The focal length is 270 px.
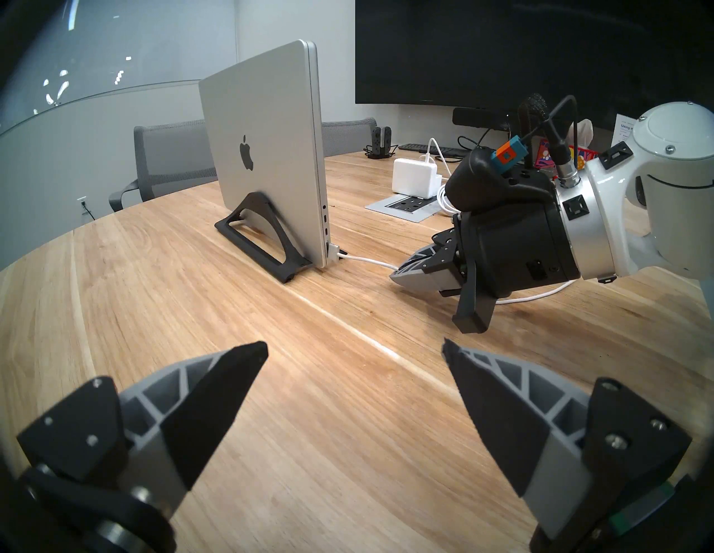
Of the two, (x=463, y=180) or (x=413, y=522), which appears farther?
(x=463, y=180)

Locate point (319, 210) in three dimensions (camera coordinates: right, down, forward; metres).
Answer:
(-0.035, -0.065, 0.271)

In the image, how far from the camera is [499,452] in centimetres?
7.0

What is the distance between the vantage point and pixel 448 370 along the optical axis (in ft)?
0.688

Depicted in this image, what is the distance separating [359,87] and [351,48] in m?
0.287

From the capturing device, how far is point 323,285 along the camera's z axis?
0.306m

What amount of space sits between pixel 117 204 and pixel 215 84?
3.240 feet

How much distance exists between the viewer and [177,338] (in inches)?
9.19

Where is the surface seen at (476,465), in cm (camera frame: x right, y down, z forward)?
(7.4, 11.6, 14.8)

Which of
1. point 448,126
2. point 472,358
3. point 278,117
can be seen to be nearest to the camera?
point 472,358

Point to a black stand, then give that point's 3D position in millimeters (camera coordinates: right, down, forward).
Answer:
(263, 235), at (-143, -61, 420)

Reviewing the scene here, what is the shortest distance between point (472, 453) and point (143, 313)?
32.3 cm

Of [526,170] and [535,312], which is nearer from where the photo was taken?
[526,170]

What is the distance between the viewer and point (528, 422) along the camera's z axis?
0.060 m

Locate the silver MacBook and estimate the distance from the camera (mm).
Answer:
(266, 154), 305 mm

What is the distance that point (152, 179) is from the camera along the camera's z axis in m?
1.178

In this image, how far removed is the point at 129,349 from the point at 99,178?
2.262 m

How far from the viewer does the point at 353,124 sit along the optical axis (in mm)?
1209

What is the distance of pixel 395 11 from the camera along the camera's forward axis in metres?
0.995
